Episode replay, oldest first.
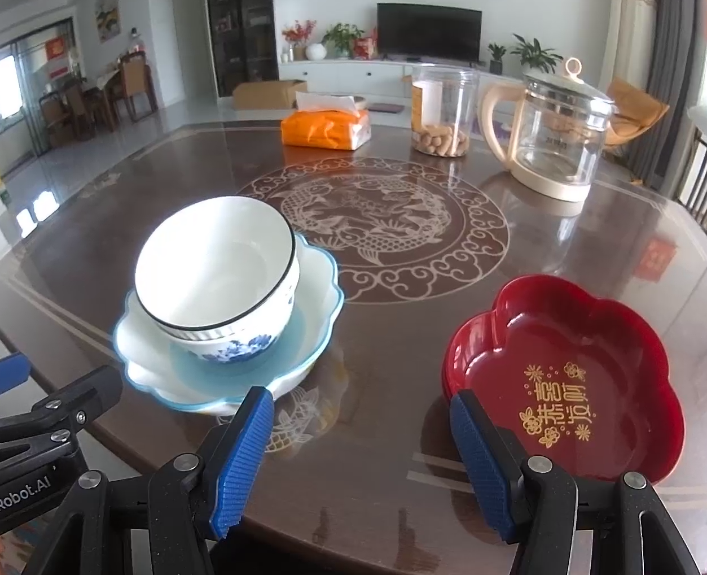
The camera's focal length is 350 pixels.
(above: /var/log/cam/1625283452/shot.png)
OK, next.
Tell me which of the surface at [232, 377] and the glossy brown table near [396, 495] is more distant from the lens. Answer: the surface at [232, 377]
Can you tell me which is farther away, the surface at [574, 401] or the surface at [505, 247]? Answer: the surface at [505, 247]
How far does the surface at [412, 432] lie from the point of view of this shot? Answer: 21.6 cm
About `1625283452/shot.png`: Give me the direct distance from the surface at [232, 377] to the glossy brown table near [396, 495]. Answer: 14.1 cm
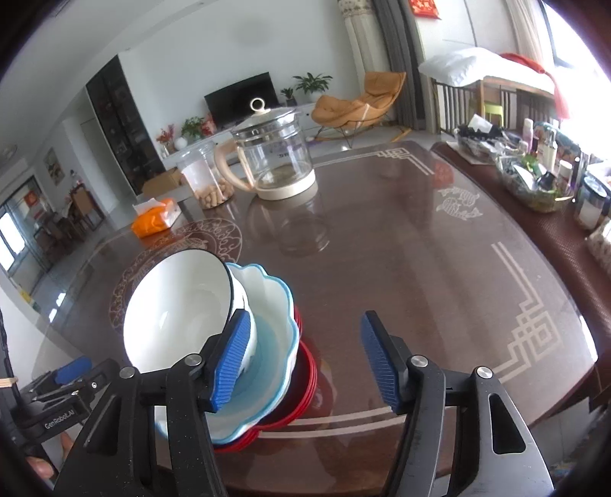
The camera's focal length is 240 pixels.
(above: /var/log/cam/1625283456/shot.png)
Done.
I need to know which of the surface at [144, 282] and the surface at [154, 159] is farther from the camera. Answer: the surface at [154, 159]
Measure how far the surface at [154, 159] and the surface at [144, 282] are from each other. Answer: 350.6 cm
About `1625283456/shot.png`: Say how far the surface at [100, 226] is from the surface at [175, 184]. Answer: 215.2 cm
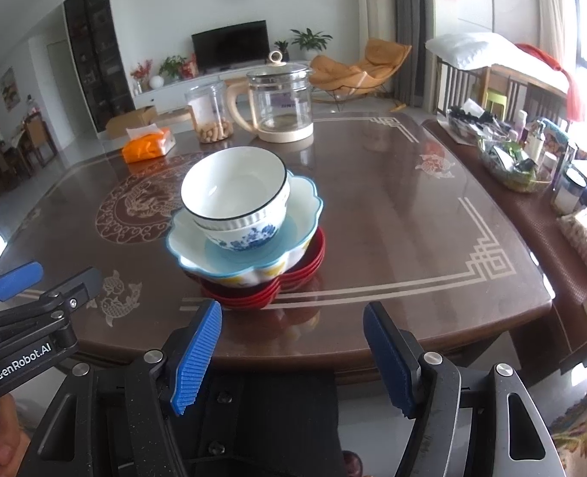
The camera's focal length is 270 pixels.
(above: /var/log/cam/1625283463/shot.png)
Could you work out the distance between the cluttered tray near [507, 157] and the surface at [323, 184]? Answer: 56.6 cm
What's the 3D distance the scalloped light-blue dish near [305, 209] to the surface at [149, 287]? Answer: 24.4 cm
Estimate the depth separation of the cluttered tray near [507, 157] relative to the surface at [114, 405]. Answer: 47.6 cm
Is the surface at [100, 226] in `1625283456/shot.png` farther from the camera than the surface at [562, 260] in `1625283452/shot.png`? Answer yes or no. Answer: yes
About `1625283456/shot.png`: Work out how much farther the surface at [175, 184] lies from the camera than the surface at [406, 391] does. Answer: 256.1 cm
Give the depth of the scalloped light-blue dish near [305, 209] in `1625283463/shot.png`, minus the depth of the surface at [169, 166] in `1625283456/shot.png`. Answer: -249.0 cm
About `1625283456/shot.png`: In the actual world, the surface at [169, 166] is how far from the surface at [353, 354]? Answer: 345.0 cm
